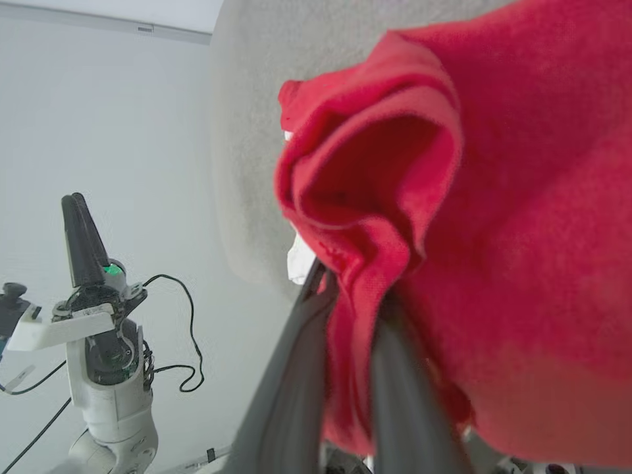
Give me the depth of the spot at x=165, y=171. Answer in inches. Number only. 33.7
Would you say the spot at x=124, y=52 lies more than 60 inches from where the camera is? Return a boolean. False
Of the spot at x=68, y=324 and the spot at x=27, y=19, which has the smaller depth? spot at x=68, y=324
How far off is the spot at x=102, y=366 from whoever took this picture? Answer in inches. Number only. 12.2
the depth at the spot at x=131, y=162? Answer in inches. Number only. 32.6
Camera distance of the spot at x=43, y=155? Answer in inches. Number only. 29.2
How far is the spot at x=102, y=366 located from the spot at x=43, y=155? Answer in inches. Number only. 26.2
